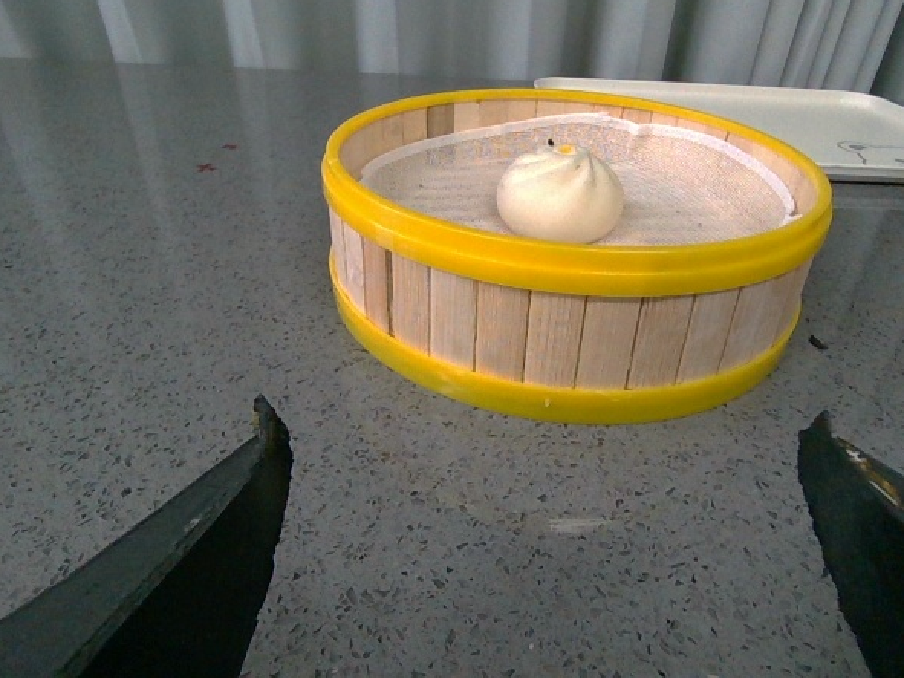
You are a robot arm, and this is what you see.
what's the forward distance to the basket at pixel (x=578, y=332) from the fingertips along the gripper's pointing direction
0.091 m.
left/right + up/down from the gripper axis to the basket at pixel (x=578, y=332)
Right by 0.022 m / down by 0.033 m.
